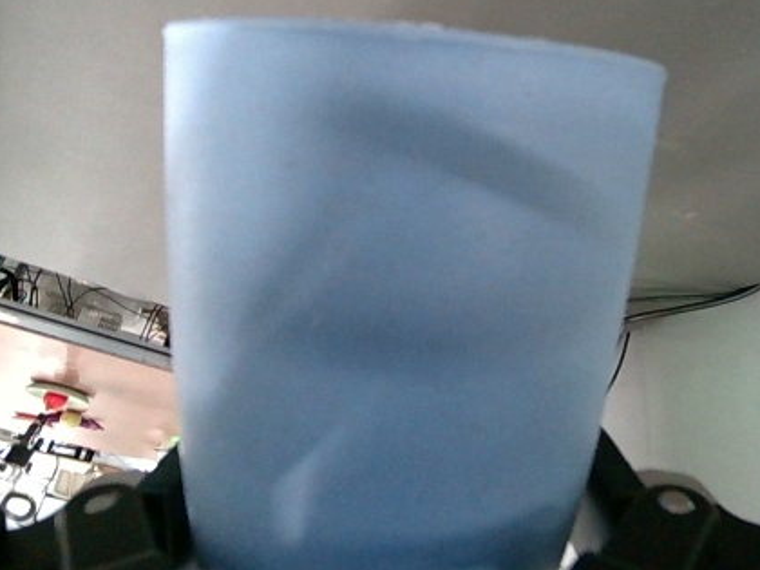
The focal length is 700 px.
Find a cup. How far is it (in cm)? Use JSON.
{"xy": [404, 324], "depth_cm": 8.5}
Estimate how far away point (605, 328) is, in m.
0.102
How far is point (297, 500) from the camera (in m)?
0.093
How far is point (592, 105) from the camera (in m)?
0.086
